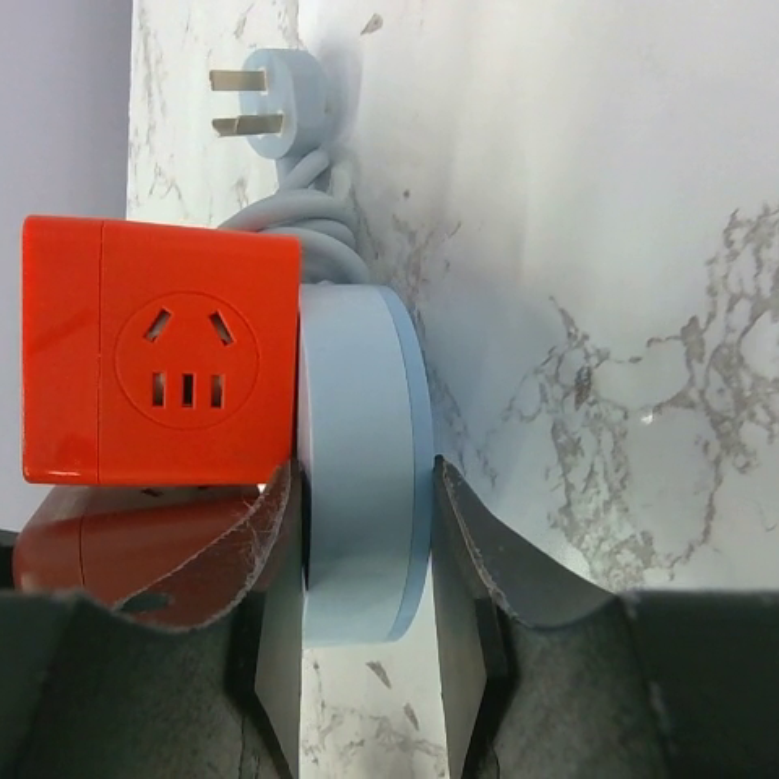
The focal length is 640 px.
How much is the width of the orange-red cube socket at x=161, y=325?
approximately 5.7 cm

